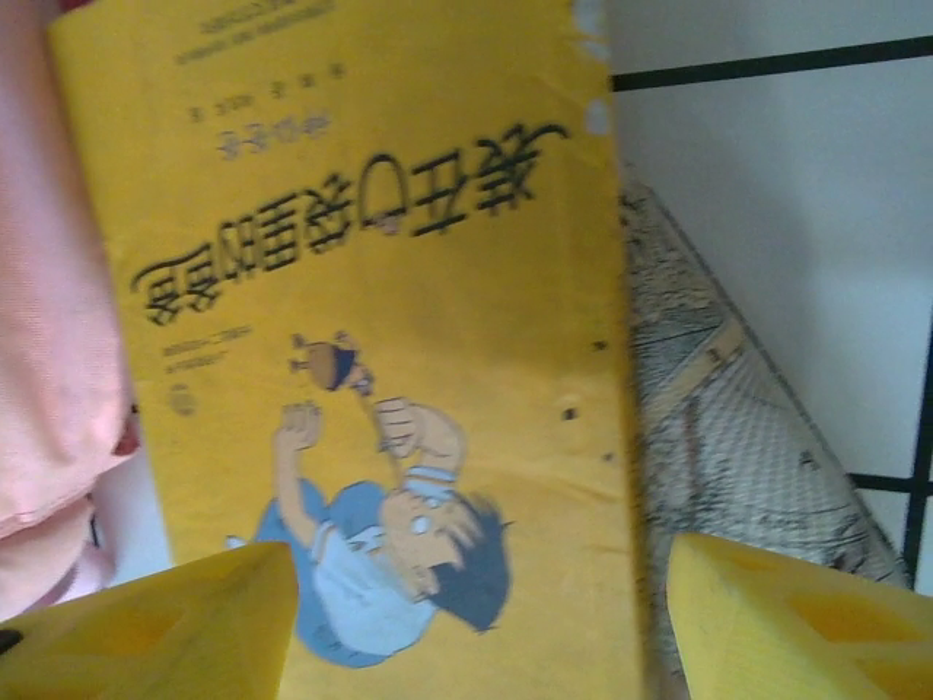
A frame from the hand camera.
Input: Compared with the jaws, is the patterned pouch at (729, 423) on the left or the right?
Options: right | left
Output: right
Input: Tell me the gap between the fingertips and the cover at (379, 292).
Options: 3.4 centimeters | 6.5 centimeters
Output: 6.5 centimeters
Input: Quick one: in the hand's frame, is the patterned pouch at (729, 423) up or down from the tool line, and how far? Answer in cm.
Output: Up 0.6 centimeters.
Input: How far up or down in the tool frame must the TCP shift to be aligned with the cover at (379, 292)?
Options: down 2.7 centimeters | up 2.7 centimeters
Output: up 2.7 centimeters
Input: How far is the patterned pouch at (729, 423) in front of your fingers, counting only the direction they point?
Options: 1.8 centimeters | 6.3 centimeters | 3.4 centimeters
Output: 3.4 centimeters
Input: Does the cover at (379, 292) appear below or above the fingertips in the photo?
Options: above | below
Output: above
